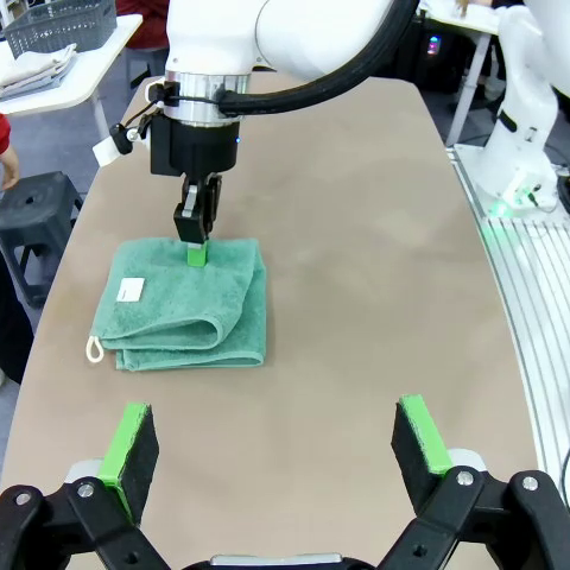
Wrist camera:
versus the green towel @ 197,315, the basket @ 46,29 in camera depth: farther
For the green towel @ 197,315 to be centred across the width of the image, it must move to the right.
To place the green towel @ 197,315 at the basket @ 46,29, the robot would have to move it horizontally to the left in the image.
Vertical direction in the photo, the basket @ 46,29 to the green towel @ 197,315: down.
